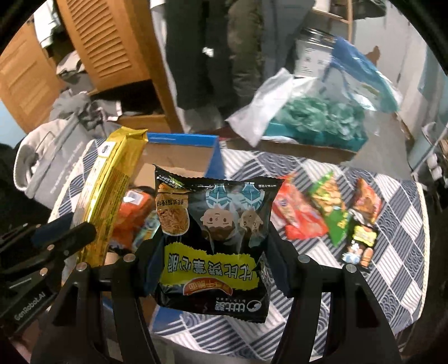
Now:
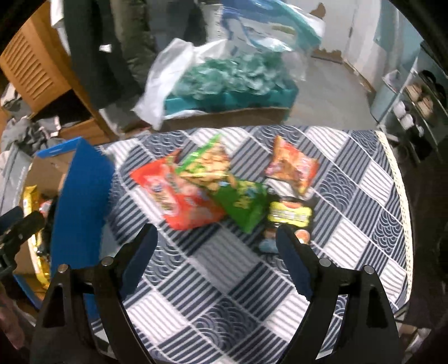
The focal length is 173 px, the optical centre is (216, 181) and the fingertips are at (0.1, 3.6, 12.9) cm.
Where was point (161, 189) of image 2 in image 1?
[286, 203]
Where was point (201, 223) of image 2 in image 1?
[315, 235]
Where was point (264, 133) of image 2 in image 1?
[351, 174]
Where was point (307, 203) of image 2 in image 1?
[374, 230]
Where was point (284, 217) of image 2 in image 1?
[361, 237]
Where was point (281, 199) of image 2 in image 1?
[361, 224]
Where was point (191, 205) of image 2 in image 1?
[308, 220]
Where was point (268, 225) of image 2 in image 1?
[349, 242]
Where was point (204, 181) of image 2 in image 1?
[327, 204]
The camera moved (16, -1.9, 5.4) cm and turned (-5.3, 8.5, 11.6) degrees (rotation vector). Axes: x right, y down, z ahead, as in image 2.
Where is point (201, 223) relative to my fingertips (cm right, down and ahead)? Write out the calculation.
Same point in image 1: (315, 235)
Lens distortion: too large to triangulate
Estimated depth ≈ 22.2 cm
Right of the camera = (x − centre x) × depth / focal length = (201 − 216) × 22.2 / 173 = -1.9 cm
Down from the camera = (y − centre y) × depth / focal length = (223 − 181) × 22.2 / 173 = 5.4 cm
From the fingertips = (right, down, depth) − fingertips = (-1.9, 5.4, 22.2) − (0.1, 3.6, 12.9) = (-2.0, 1.8, 9.3) cm
Between the fingers? no
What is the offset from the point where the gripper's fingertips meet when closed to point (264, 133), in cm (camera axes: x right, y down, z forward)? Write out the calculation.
Same point in image 1: (351, 174)
Lens distortion: too large to triangulate
Estimated depth ≈ 28.3 cm
Right of the camera ≈ 8.3 cm
Down from the camera ≈ -8.2 cm
From the fingertips = (right, down, depth) − fingertips = (8.3, -8.2, 28.3) − (0.1, 3.6, 12.9) = (8.2, -11.8, 15.4) cm
Between the fingers? no
